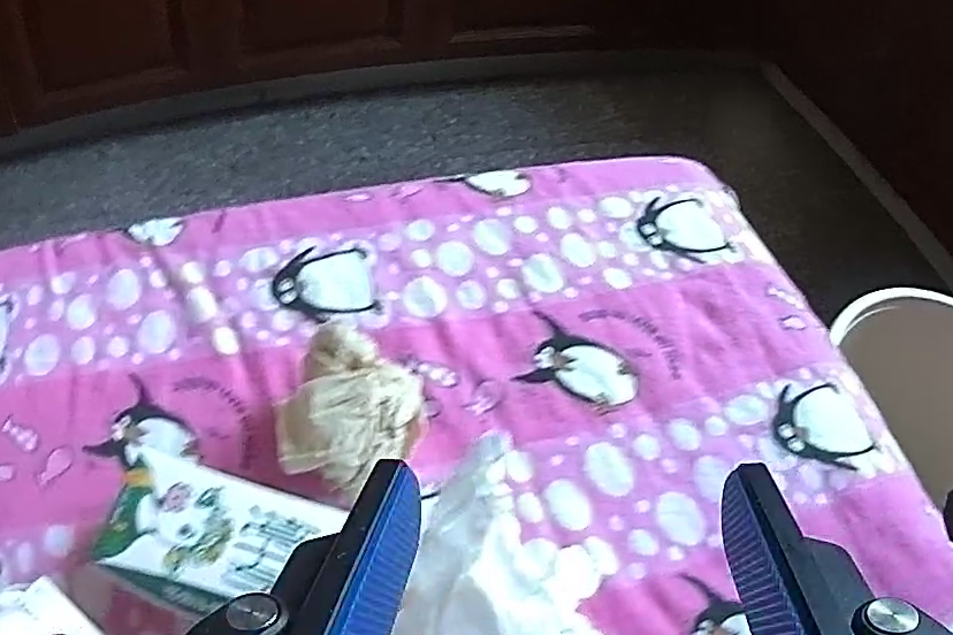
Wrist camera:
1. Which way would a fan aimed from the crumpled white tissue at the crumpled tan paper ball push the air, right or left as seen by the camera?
left
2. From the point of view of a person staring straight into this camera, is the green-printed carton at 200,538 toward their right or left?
right
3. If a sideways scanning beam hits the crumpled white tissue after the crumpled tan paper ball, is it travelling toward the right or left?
right
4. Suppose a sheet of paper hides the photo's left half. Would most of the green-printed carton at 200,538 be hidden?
yes
